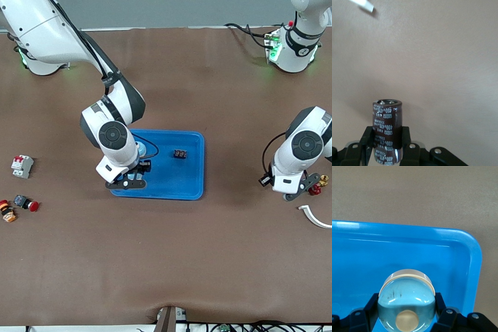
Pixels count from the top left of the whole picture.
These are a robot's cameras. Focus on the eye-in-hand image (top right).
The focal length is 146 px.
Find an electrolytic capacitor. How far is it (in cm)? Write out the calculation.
Position in the image: (386, 135)
Edges: (387, 99), (387, 165)
Size in pixels = 165 − 99 = 66 px
Actual size ≈ 6.6 cm
Depth = focal length × actual size / size in pixels = 146 × 6.6 / 66 = 14.6 cm
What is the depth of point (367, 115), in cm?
21.6
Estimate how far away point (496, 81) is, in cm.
18.4
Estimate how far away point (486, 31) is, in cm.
17.6
